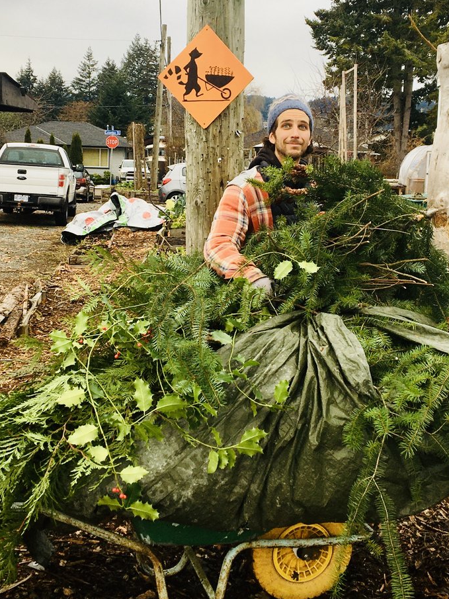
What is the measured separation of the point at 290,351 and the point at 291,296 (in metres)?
0.28

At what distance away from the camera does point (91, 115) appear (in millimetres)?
67345

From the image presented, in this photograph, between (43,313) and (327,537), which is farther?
(43,313)

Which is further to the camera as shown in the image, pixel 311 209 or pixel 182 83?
pixel 182 83

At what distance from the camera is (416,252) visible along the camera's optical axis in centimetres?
261

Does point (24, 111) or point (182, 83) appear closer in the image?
point (182, 83)

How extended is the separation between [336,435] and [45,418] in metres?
0.91

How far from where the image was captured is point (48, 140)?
161ft

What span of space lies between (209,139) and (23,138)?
4973cm

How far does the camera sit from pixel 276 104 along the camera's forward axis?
303 centimetres

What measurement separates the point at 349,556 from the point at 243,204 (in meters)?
1.41

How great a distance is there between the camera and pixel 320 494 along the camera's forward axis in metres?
2.01

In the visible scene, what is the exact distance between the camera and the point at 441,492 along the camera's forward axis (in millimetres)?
2056

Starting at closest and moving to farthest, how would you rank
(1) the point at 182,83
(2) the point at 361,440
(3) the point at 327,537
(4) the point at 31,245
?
(2) the point at 361,440 → (3) the point at 327,537 → (1) the point at 182,83 → (4) the point at 31,245

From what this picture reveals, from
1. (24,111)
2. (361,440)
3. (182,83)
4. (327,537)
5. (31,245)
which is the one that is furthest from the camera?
(31,245)

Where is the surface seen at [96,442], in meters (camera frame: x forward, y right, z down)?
(2.04, -0.40, 0.44)

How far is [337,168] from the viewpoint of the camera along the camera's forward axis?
8.72 ft

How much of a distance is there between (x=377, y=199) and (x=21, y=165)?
14.4 metres

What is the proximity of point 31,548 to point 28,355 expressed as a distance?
12.7 ft

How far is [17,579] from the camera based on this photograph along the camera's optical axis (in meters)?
2.76

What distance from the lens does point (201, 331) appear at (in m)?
2.13

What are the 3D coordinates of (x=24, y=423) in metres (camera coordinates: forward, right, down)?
(2.15, -0.65, 0.40)

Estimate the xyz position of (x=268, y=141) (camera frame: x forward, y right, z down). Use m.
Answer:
(3.10, 0.21, -0.77)
